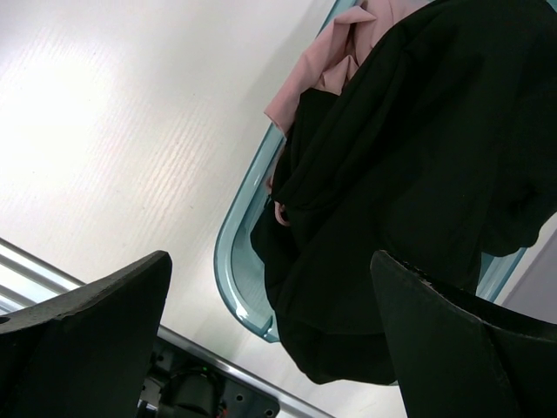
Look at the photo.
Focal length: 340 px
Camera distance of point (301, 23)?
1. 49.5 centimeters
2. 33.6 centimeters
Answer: 2. 33.6 centimeters
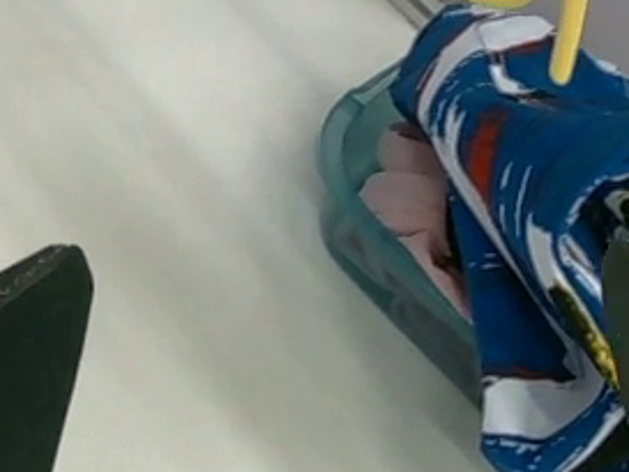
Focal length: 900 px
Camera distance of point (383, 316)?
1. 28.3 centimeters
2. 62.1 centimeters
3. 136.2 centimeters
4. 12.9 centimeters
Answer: 2. 62.1 centimeters
